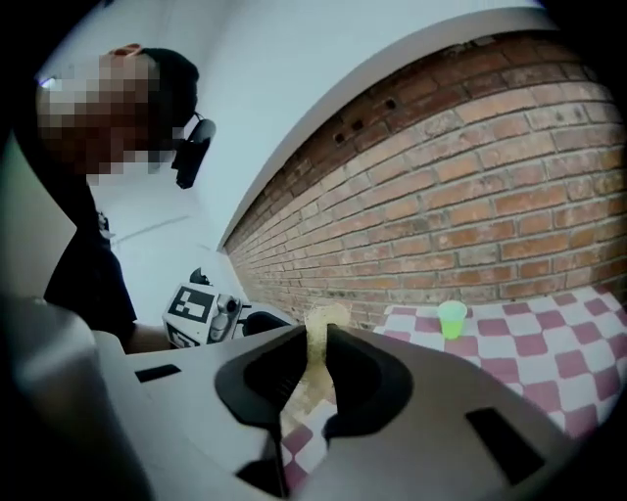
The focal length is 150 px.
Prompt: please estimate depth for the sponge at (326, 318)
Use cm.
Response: 11.5 cm

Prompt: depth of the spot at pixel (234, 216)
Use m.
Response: 1.035 m

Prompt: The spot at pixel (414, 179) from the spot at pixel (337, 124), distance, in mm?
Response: 327 mm

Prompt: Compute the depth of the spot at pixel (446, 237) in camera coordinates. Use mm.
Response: 339 mm

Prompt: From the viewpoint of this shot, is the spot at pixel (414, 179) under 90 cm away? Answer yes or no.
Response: Yes

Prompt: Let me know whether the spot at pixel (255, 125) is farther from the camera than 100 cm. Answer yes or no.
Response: No

